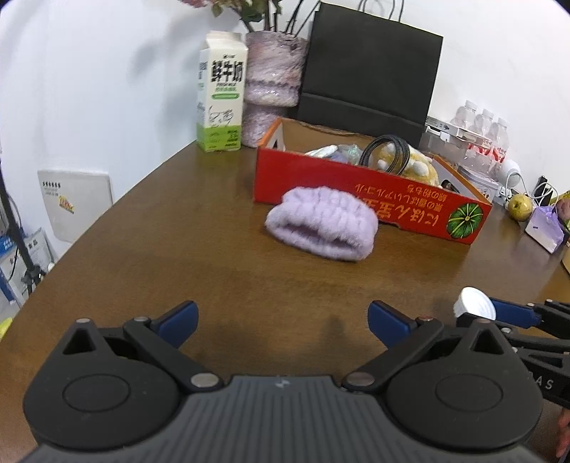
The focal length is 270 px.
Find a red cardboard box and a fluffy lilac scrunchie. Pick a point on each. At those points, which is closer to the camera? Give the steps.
Red cardboard box: pixel (410, 204), depth ≈ 29.8 cm
Fluffy lilac scrunchie: pixel (325, 222), depth ≈ 22.3 cm
Comparison: 22.3 < 29.8
Closer to the camera: fluffy lilac scrunchie
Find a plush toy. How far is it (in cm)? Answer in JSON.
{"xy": [418, 169], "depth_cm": 31.3}
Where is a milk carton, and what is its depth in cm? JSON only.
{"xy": [224, 52], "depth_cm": 36.4}
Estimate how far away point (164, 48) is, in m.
0.481
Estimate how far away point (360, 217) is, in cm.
23.4
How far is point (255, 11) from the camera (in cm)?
34.8
